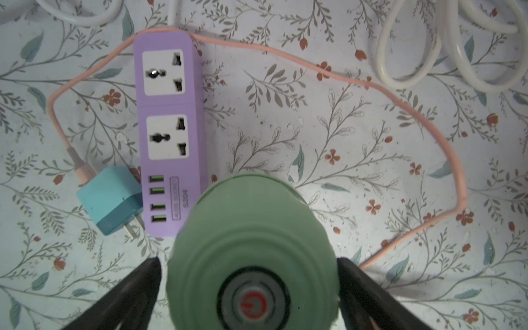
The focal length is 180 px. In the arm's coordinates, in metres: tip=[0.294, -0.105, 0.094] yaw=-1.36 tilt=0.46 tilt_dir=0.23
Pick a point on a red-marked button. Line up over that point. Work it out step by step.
Red-marked button: at (253, 303)
Spot straight below the gripper: (251, 267)
Gap right in the picture ~ 0.001 m
Gap up in the picture ~ 0.004 m
Picture right, in the arm's axes = (cos(yaw), sin(yaw)) = (cos(-1.36), sin(-1.36)) = (0.209, -0.978)
Picture up, in the arm's axes = (-sin(yaw), cos(yaw)) = (0.978, 0.209)
Move = gap right * picture right + gap up * picture up = 0.001 * (0.209, -0.978) + 0.004 * (0.978, 0.209) = (0.004, 0.000) m
Goal = tip + move = (0.294, -0.105) + (0.004, 0.000) = (0.298, -0.105) m
Distance to move = sqrt(0.004**2 + 0.000**2) = 0.004 m
Lined up to begin with (within 0.02 m)? 0.004 < 0.02, so yes
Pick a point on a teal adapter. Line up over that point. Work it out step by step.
Teal adapter: at (110, 200)
Spot straight below the gripper: (251, 267)
Gap right in the picture ~ -0.120 m
Gap up in the picture ~ 0.021 m
Picture right, in the arm's axes = (cos(yaw), sin(yaw)) = (cos(-1.36), sin(-1.36)) = (0.209, -0.978)
Picture up, in the arm's axes = (-sin(yaw), cos(yaw)) = (0.978, 0.209)
Move = gap right * picture right + gap up * picture up = -0.120 * (0.209, -0.978) + 0.021 * (0.978, 0.209) = (-0.005, 0.122) m
Goal = tip + move = (0.294, -0.105) + (-0.005, 0.122) = (0.289, 0.017) m
Distance to move = sqrt((-0.005)**2 + 0.122**2) = 0.122 m
Lined up to begin with (within 0.02 m)? 0.122 >= 0.02, so no
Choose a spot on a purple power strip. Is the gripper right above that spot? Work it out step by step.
Purple power strip: at (168, 114)
Spot straight below the gripper: (251, 267)
Gap right in the picture ~ -0.067 m
Gap up in the picture ~ 0.087 m
Picture right, in the arm's axes = (cos(yaw), sin(yaw)) = (cos(-1.36), sin(-1.36)) = (0.209, -0.978)
Picture up, in the arm's axes = (-sin(yaw), cos(yaw)) = (0.978, 0.209)
Move = gap right * picture right + gap up * picture up = -0.067 * (0.209, -0.978) + 0.087 * (0.978, 0.209) = (0.071, 0.084) m
Goal = tip + move = (0.294, -0.105) + (0.071, 0.084) = (0.365, -0.021) m
Distance to move = sqrt(0.071**2 + 0.084**2) = 0.110 m
Lined up (within 0.02 m)? 0.110 >= 0.02, so no
